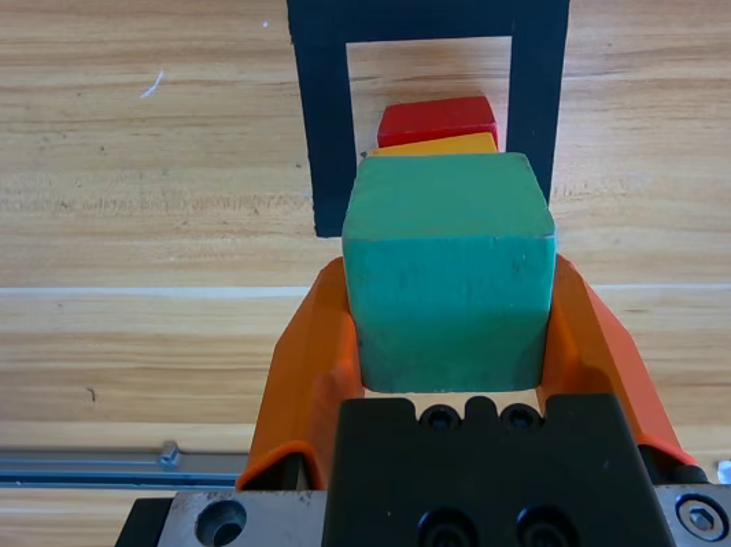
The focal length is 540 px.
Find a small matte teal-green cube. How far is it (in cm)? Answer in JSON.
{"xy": [449, 241], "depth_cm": 10.3}
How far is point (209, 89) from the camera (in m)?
0.214
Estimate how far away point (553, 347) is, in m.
0.110
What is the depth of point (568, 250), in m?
0.242
